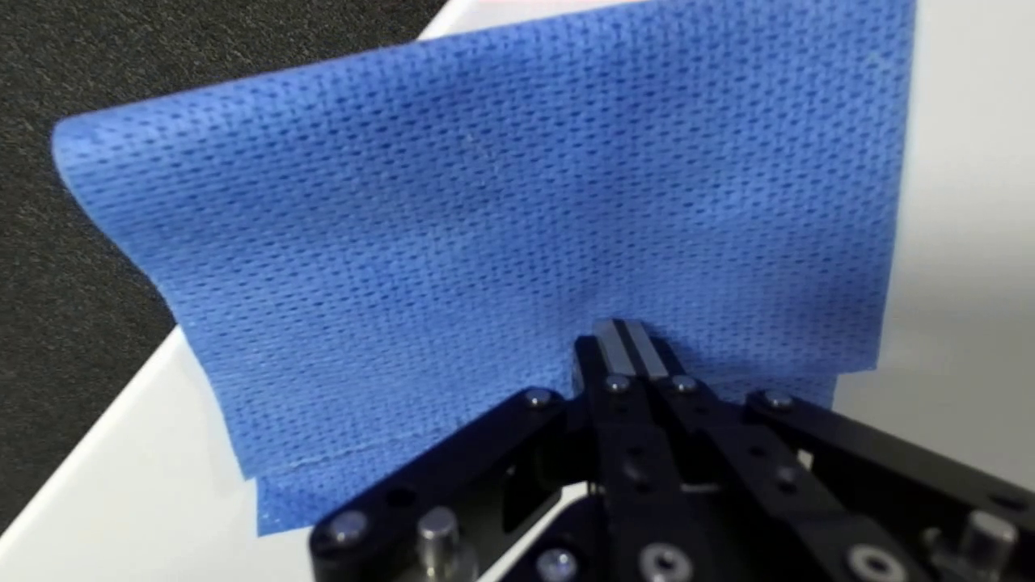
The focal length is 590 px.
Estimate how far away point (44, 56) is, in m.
0.945
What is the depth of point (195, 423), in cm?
18.4
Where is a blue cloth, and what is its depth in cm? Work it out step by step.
Position in the image: (390, 211)
Edge pixels: (179, 323), (901, 162)
Apparent size = √((901 - 179)² + (323 - 162)²) = 740 px
True size ≈ 19.6 cm
Distance from the camera = focal length × true size / apparent size = 590 × 19.6 / 740 = 15.6 cm
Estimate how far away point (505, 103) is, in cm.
14.0
